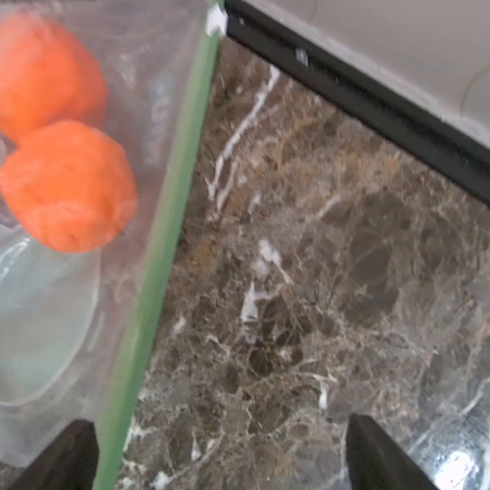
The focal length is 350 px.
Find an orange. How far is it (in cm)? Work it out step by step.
Location: (65, 180)
Edges: (31, 235), (109, 138)
Size in pixels = √((109 − 31)² + (235 − 138)²) = 124 px
Actual size ≈ 6.2 cm
Depth = focal length × actual size / size in pixels = 350 × 6.2 / 124 = 17.5 cm
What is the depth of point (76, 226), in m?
0.178
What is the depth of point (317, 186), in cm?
20.1
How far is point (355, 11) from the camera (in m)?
0.239
